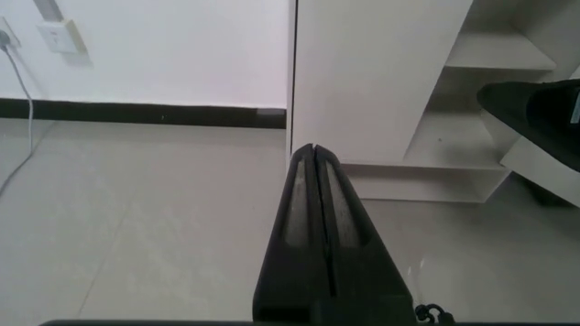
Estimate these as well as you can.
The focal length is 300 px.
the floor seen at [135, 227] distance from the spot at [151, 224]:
38 mm.
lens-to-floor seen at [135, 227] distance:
685 mm.
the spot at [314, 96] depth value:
530 mm.
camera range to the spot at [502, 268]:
659 mm.
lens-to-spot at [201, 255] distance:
646 mm.
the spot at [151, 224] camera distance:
690 mm.
